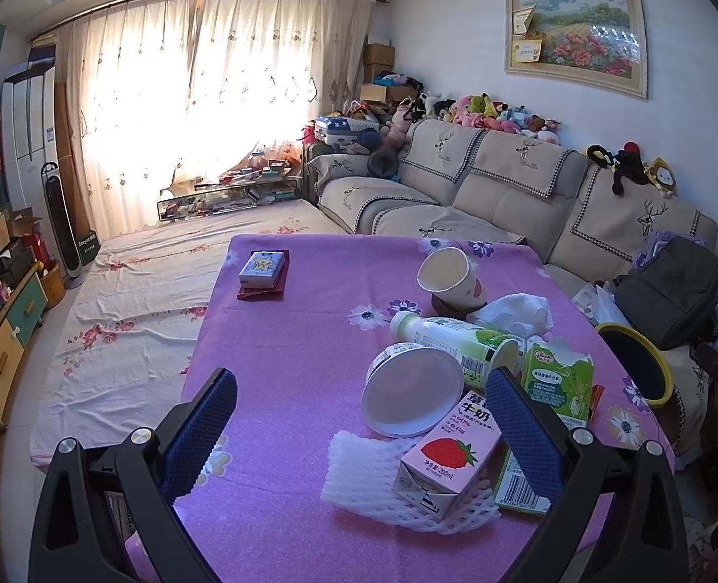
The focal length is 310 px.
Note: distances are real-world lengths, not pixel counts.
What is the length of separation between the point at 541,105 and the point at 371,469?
6.698ft

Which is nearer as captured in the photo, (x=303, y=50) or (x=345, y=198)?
(x=345, y=198)

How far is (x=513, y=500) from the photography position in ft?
0.560

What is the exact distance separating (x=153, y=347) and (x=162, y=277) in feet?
1.922

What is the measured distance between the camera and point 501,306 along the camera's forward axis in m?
0.365

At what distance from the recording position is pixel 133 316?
1.115 meters

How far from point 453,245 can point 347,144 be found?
77.97 inches

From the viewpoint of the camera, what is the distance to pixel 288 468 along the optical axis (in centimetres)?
22.5

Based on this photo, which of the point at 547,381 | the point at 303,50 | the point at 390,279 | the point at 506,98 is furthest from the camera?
the point at 303,50

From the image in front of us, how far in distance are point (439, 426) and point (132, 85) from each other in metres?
3.007

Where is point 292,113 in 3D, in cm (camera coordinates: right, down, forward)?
(-61.9, -166.7, 245.9)

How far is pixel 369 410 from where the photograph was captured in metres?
0.242

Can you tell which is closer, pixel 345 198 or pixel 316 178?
pixel 345 198

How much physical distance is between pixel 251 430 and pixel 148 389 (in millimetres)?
855

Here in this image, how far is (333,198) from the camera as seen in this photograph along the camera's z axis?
198.2 centimetres

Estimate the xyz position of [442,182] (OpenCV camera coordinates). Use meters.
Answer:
(0.546, -0.712, 1.858)

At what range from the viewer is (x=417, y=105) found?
2128mm

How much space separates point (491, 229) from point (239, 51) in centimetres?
247.9

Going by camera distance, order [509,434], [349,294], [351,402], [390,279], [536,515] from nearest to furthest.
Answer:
[509,434] → [536,515] → [351,402] → [349,294] → [390,279]

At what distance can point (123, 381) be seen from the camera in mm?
817

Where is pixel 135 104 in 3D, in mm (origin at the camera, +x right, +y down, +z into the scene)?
(-1877, -1575, 1670)

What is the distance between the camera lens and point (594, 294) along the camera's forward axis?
36.82 inches

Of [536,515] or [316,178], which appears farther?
[316,178]
